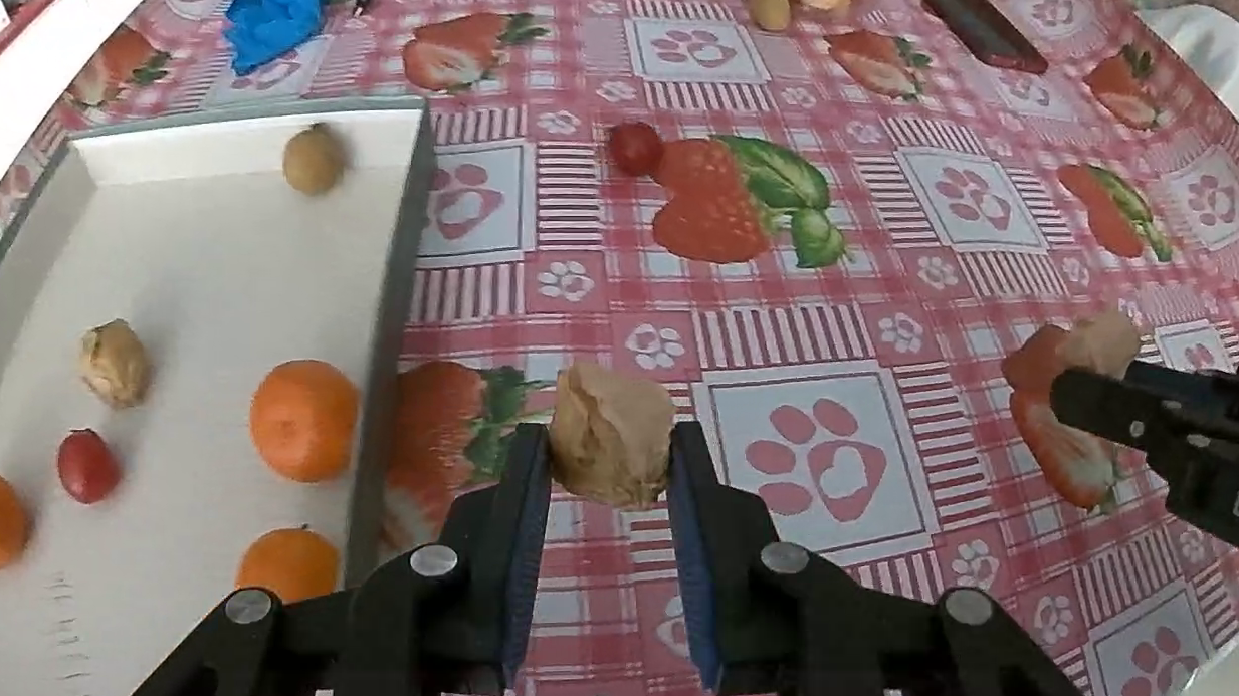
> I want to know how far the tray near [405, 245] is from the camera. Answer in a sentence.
Along the camera's viewing axis, the tray near [405, 245] is 0.209 m out.
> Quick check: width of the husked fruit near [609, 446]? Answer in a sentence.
The husked fruit near [609, 446] measures 0.022 m across.
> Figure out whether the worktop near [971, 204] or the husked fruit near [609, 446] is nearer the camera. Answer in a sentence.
The husked fruit near [609, 446] and the worktop near [971, 204] differ in depth, and the closer of them is the husked fruit.
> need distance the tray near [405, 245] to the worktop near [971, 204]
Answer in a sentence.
The tray near [405, 245] and the worktop near [971, 204] sit about 0.260 m from each other.
